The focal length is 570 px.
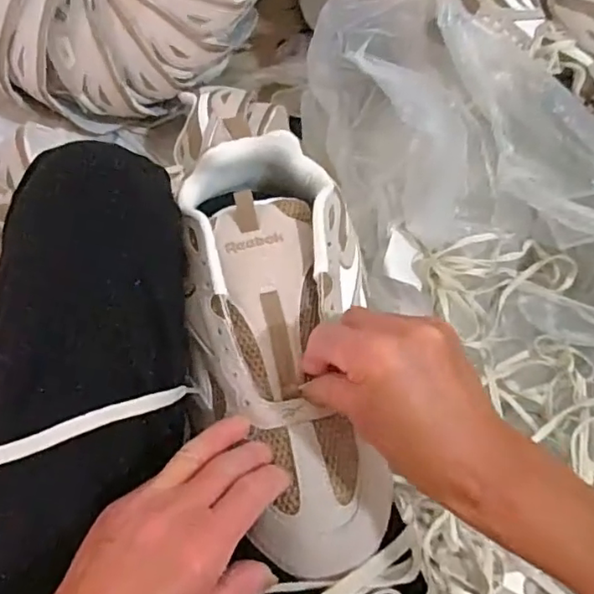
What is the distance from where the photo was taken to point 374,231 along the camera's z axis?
0.665m

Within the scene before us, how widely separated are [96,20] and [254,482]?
1.755ft

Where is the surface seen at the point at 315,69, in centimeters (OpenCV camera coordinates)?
(1.7, -25.1, 61.5)

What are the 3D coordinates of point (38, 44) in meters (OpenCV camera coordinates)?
(-0.278, -0.272, 0.561)

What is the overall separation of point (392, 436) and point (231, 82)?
585 millimetres

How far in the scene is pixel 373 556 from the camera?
33.4 cm

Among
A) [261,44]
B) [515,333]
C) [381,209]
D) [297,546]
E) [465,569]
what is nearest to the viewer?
[297,546]

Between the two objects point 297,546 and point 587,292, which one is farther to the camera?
point 587,292

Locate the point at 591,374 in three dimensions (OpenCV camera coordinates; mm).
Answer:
(305, 77, 674)

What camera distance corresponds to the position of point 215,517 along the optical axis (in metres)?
0.268

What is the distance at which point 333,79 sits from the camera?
24.16 inches

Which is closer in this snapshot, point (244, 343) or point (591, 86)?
point (244, 343)

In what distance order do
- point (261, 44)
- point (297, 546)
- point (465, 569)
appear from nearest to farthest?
point (297, 546) < point (465, 569) < point (261, 44)

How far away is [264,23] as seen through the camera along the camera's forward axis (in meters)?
0.828

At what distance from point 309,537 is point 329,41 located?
0.488m

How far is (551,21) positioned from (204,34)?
0.412 m

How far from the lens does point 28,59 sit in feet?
1.843

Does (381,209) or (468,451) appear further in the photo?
(381,209)

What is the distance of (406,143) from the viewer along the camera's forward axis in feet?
2.041

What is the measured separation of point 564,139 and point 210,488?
542 mm

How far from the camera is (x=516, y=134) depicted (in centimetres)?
66.1

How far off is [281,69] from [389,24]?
0.639 feet

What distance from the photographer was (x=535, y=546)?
0.258m
